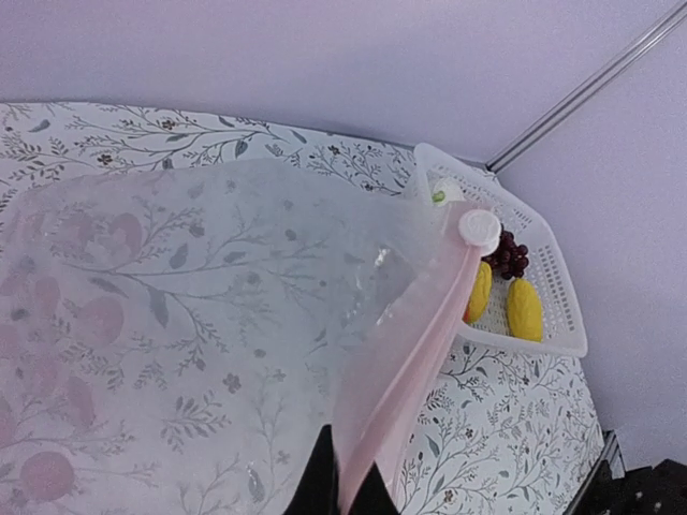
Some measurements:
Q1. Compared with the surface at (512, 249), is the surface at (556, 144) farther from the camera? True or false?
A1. True

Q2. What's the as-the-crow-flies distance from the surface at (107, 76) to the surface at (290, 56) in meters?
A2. 0.220 m

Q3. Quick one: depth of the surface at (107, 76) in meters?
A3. 0.320 m

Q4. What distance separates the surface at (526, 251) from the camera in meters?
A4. 0.568 m

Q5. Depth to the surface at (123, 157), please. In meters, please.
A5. 0.329 m

